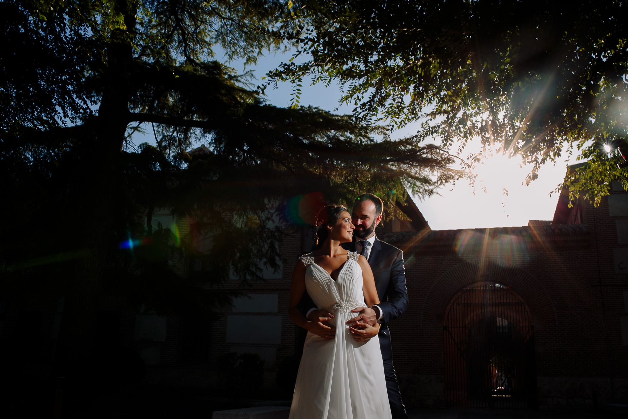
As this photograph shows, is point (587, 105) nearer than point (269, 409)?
No

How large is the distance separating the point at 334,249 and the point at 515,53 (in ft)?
17.7

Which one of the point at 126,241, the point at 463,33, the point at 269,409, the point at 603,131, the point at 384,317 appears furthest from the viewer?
the point at 126,241

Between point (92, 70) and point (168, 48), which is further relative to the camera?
point (168, 48)

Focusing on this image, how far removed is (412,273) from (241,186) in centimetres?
777

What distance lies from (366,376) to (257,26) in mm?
9497

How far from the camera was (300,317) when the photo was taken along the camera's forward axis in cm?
309

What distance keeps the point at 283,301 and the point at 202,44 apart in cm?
923

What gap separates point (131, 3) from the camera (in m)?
8.52

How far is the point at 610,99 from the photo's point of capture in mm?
7746

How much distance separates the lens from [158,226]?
10.8 metres

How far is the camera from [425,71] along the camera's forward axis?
8.06 m

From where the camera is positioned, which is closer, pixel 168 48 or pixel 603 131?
pixel 603 131

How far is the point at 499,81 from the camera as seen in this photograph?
7.59 m

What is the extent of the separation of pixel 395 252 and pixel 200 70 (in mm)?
8382

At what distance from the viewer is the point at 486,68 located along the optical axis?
7.41 m

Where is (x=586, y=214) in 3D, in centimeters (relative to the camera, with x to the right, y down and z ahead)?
(806, 15, 1440)

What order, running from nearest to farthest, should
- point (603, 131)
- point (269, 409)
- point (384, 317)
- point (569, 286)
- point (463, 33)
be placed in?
point (384, 317)
point (269, 409)
point (463, 33)
point (603, 131)
point (569, 286)

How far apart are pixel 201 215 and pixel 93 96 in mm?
3008

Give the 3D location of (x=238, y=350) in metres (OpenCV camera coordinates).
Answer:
(-2.69, 5.03, 17.45)

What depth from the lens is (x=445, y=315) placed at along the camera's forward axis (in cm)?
1547

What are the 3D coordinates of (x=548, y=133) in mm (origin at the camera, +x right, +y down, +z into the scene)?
(3901, -1261, 8109)

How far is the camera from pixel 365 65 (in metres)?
8.14
